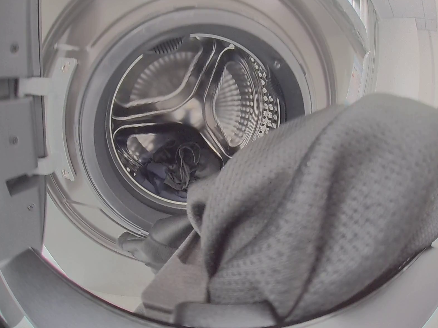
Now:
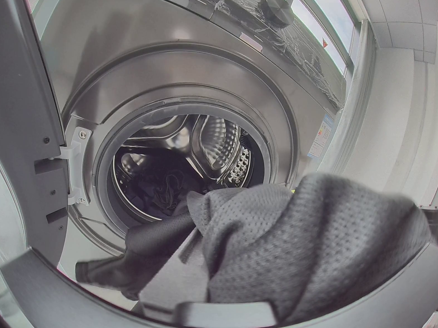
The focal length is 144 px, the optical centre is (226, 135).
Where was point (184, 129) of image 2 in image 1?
[195, 100]
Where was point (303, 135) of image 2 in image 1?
[339, 73]
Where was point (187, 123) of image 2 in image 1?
[197, 93]
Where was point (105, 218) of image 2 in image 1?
[100, 199]
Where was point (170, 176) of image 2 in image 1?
[184, 149]
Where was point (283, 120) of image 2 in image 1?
[318, 51]
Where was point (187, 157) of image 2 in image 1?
[201, 132]
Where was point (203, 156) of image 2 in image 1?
[219, 130]
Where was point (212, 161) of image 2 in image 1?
[229, 136]
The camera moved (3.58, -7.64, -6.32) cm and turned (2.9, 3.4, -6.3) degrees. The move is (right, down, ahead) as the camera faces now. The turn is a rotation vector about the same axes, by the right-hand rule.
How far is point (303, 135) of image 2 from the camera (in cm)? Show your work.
Match in image 1: (339, 73)
Lens distortion: too large to triangulate
Depth: about 28.4 cm
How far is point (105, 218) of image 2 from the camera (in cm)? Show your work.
Match in image 1: (100, 199)
Lens distortion: too large to triangulate
Depth: about 17.8 cm
